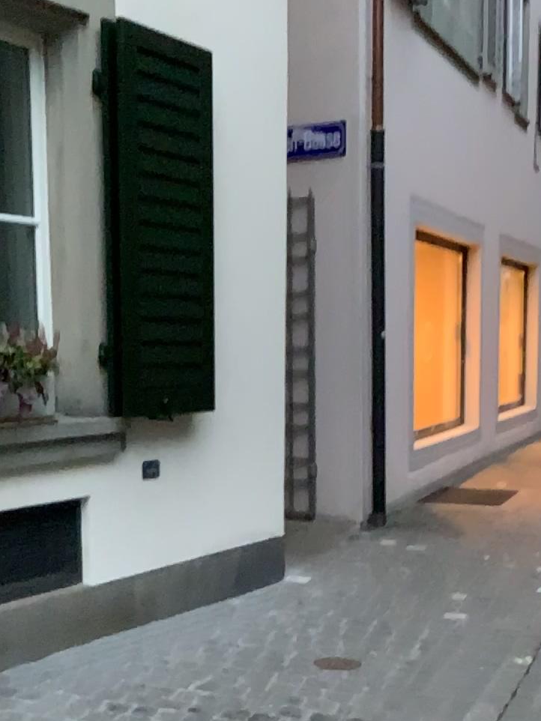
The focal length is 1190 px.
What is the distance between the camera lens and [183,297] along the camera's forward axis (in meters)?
5.06

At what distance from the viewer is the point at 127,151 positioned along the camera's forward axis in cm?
478

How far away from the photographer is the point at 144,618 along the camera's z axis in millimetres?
4763

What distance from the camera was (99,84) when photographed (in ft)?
15.5

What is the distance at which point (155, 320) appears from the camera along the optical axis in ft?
16.1
